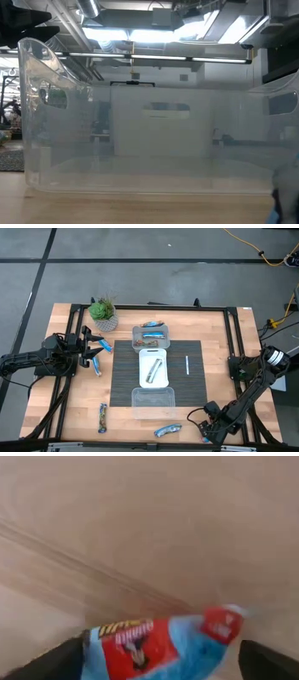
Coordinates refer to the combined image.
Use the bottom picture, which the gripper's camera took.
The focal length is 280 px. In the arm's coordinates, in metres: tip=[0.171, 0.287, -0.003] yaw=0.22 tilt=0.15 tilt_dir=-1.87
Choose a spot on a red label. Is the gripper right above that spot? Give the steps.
Red label: pixel (148, 663)
Where the gripper would land: (164, 647)
Error right in the picture ≈ -0.005 m
Error up in the picture ≈ 0.004 m
Picture right, in the arm's axes = (cos(yaw), sin(yaw)) = (cos(0.22), sin(0.22)) = (0.976, 0.218)
Picture up, in the arm's axes = (-sin(yaw), cos(yaw)) = (-0.218, 0.976)
Move = error right × picture right + error up × picture up = -0.005 × (0.976, 0.218) + 0.004 × (-0.218, 0.976) = (-0.006, 0.003) m
Target = tip + move = (0.171, 0.287) + (-0.006, 0.003) = (0.165, 0.290) m
Length of the move = √((-0.006)² + 0.003²) = 0.007 m
Lined up (within 0.02 m)? 0.007 < 0.02, so yes
